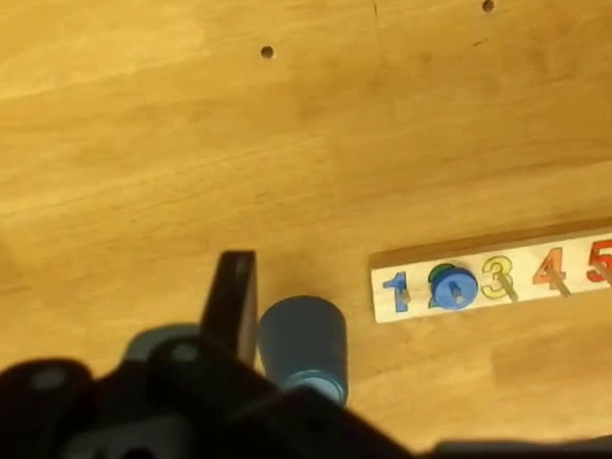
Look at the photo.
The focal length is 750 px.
1. Is the slim peg @ (x=457, y=294) less than 100 cm away from where the picture was taken? Write 1 for yes and 0 for no.
1
2. Distance between the slim peg @ (x=457, y=294) and point (x=268, y=74) please
No need to be exact.
24 cm
3. Depth comparison between point (x=271, y=243) and point (x=67, y=377): which is farther?
point (x=271, y=243)
4. Is point (x=370, y=143) nearer the camera than point (x=483, y=346), or is it the reverse?
point (x=370, y=143)
5. please estimate depth for point (x=169, y=228)
No need to be exact.
58 cm
6. What is the true 3D distance from point (x=543, y=47) to point (x=67, y=377)? No need to be exact.
50 cm
7. Estimate how far point (x=483, y=346) lies from point (x=169, y=228) in the physical scene. No need to be exact.
29 cm
8. What depth would a depth sensor at the camera report for point (x=543, y=47)? No need to be exact.
54 cm
